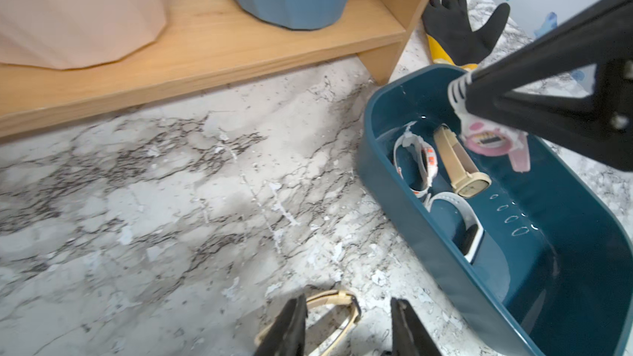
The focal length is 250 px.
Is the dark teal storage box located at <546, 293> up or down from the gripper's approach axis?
down
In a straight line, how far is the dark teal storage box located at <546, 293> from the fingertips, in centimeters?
25.3 cm
